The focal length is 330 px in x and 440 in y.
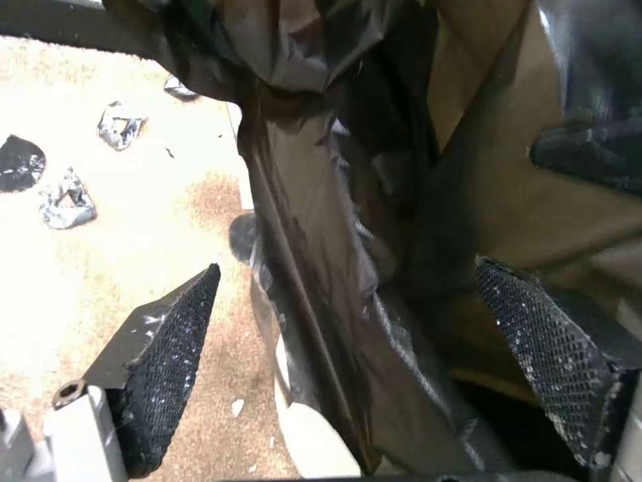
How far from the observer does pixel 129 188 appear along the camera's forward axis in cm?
40.8

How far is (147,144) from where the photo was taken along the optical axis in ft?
1.448

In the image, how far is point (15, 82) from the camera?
1.359 ft

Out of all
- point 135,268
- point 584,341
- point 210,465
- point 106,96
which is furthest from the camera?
point 106,96

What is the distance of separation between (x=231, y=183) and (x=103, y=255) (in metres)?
0.169

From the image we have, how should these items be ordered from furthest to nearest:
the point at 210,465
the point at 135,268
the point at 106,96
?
the point at 106,96 > the point at 135,268 > the point at 210,465

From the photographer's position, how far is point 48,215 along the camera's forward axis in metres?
0.364

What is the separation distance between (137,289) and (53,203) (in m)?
0.124

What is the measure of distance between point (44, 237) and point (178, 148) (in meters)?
0.172

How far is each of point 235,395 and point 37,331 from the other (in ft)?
0.643

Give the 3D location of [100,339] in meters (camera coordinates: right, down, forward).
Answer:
(-0.223, 0.075, 0.331)

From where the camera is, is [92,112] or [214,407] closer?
[214,407]

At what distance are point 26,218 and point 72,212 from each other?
4.1 centimetres

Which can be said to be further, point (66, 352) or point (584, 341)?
point (66, 352)

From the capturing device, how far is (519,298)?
0.332 ft

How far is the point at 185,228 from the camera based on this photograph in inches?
16.14

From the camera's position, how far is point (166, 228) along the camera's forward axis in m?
0.402

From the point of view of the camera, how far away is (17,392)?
293 millimetres

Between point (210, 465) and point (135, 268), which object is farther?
point (135, 268)

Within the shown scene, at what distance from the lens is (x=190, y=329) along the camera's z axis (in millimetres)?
102

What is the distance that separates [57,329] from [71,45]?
31.8cm

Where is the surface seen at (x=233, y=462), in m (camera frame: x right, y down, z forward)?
(-0.083, 0.158, 0.311)

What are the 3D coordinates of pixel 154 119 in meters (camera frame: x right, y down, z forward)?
(-0.234, -0.128, 0.461)
